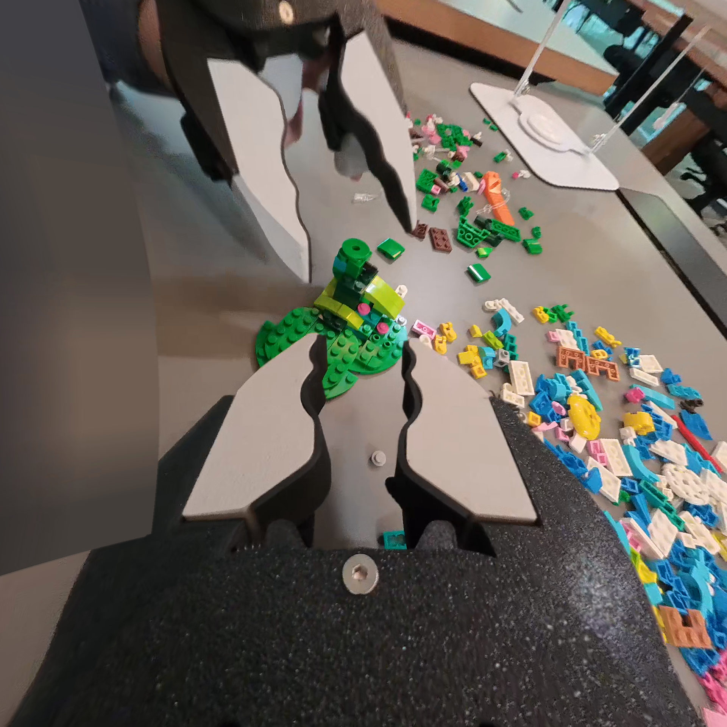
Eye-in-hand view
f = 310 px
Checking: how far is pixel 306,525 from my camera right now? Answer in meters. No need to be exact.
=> Around 0.14 meters.
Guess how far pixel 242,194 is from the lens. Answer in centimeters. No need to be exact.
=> Around 14 centimeters.
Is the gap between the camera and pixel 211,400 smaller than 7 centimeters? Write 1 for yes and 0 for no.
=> 0
